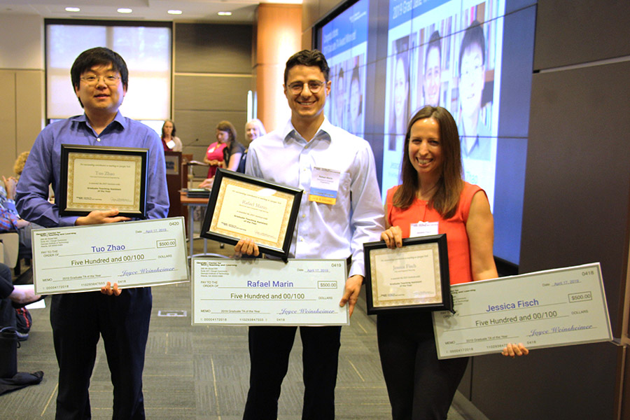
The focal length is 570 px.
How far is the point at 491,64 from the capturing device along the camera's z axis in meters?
2.95

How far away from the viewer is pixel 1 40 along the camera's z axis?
12195mm

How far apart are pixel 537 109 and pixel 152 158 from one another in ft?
5.24

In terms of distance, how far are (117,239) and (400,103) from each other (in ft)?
9.70

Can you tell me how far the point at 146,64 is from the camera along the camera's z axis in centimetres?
1262

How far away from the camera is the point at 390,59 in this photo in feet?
15.2

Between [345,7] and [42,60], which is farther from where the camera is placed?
[42,60]

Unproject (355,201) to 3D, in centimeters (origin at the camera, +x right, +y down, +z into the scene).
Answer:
(14, -3, 196)

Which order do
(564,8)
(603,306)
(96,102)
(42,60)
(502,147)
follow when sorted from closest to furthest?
(603,306), (96,102), (564,8), (502,147), (42,60)

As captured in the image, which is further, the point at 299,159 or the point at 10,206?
the point at 10,206

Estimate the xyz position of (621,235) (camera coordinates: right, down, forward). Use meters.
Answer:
(1.06, 0.09, 1.97)

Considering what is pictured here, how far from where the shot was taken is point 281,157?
1950 millimetres

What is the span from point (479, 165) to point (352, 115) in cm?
281

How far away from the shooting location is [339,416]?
2980 mm

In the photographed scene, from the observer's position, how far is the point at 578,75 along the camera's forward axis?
7.14ft

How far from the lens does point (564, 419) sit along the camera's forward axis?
2.28m

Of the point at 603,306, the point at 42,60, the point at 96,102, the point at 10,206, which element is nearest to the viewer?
the point at 603,306

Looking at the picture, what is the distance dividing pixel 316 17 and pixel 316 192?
5253mm

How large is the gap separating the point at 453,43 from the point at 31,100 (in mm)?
11301

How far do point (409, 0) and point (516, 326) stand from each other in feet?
10.1

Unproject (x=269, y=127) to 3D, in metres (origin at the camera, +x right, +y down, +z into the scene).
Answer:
(-0.82, -1.47, 10.25)

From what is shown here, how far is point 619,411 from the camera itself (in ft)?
6.57

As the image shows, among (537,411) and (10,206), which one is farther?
(10,206)
